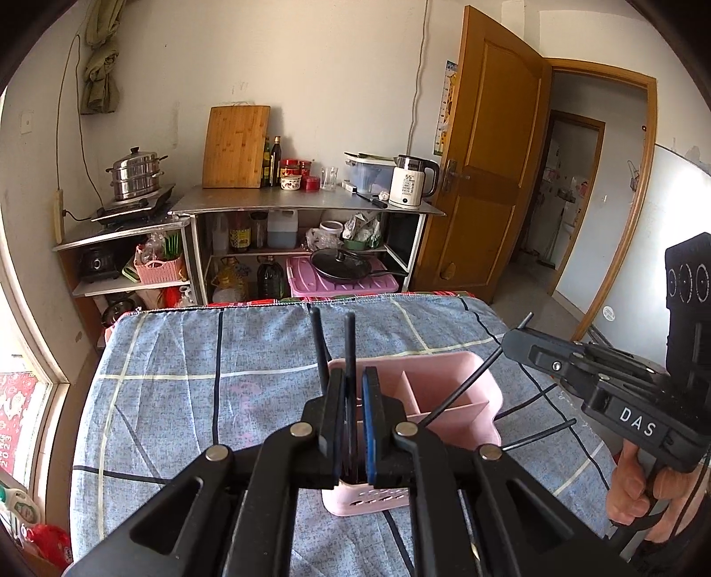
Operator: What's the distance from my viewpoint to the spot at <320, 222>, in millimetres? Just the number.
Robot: 1515
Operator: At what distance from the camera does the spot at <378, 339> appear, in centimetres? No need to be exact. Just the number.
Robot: 45
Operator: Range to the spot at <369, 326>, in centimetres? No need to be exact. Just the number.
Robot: 47
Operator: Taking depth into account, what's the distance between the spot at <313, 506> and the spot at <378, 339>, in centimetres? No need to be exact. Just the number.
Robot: 28
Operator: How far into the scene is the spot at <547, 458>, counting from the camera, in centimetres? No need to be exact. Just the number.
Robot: 27
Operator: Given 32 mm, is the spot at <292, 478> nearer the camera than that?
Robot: No.
